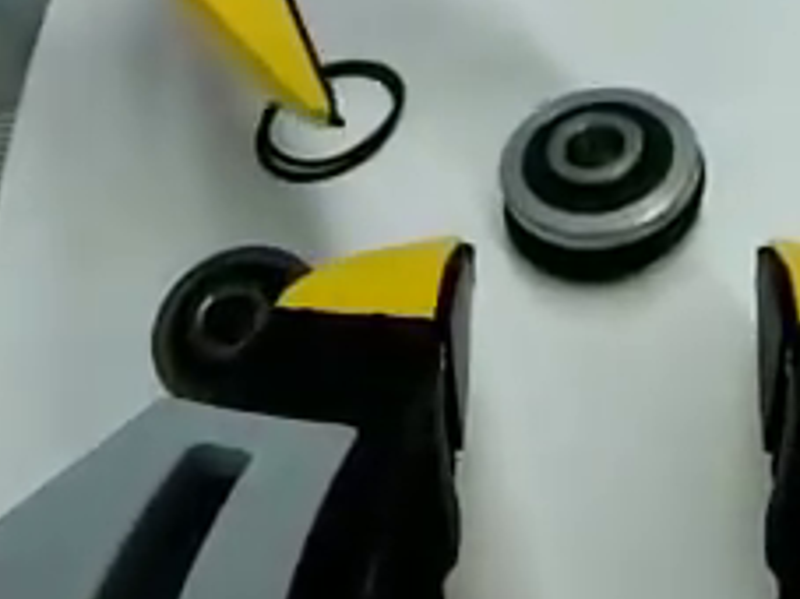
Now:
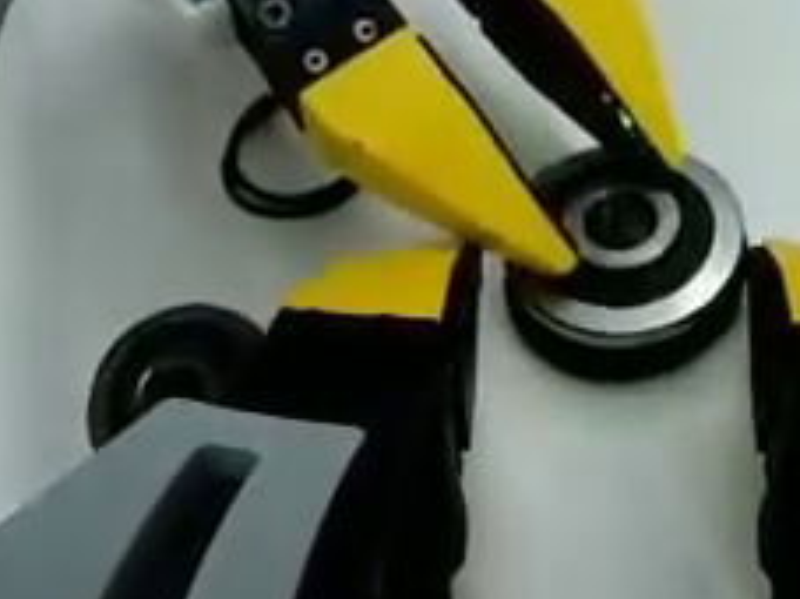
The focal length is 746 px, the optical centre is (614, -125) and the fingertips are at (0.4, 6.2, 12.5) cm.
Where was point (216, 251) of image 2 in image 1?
[254, 213]
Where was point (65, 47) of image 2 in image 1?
[102, 43]
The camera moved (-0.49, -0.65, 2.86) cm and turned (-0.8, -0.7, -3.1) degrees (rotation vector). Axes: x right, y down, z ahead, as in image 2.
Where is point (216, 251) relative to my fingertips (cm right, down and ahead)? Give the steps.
Match in image 1: (254, 213)
Lens distortion: too large to triangulate
Depth by eye ~ 13.2 cm
Right of the camera ~ -8.8 cm
Down from the camera ~ 8.3 cm
Offset = (right, down, depth) - fingertips = (-8.8, 8.3, 13.2) - (0.4, 6.2, 12.5) = (-9.2, 2.1, 0.7) cm
Between the fingers? no
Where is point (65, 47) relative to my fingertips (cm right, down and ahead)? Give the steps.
Match in image 1: (102, 43)
Lens distortion: too large to triangulate
Depth by eye ~ 19.7 cm
Right of the camera ~ -18.6 cm
Down from the camera ~ 5.8 cm
Offset = (right, down, depth) - fingertips = (-18.6, 5.8, 19.7) - (0.4, 6.2, 12.5) = (-19.0, -0.4, 7.2) cm
Between the fingers? no
